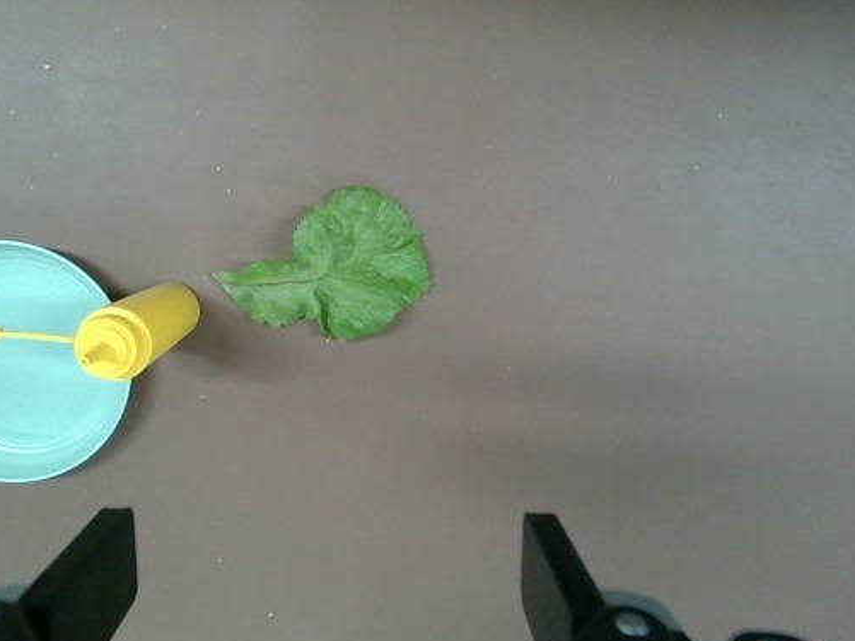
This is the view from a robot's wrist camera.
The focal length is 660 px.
### Does the ray from the fingers go within 1.3 centimetres of the green lettuce leaf at pixel [357, 268]? (Y/N)
N

### Would the gripper still be short of the green lettuce leaf at pixel [357, 268] after advancing 80 centimetres in the direction it points? (Y/N)
N

